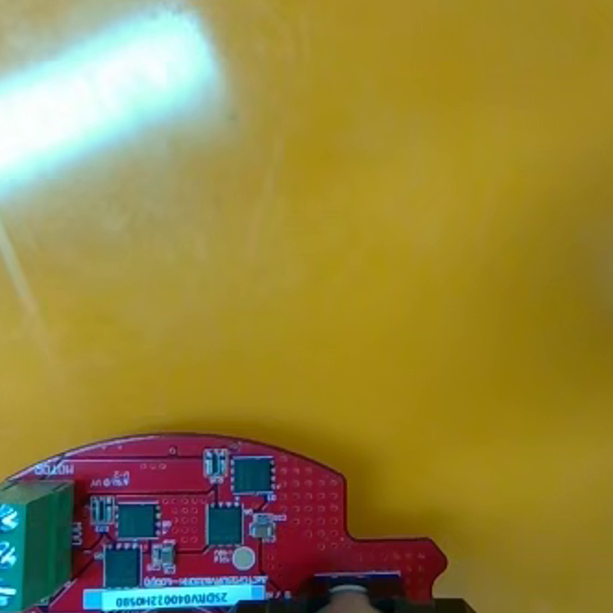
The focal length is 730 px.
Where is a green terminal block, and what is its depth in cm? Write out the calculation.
Location: (26, 541)
Edges: (24, 609), (28, 482)
Size in pixels = √((28 - 24)² + (609 - 482)²) = 127 px
Actual size ≈ 1.8 cm
Distance from the camera = focal length × actual size / size in pixels = 730 × 1.8 / 127 = 10.3 cm
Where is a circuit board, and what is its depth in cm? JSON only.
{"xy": [207, 528], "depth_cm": 12.0}
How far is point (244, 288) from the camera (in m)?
0.130
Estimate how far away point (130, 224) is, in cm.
12.8
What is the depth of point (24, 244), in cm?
12.8
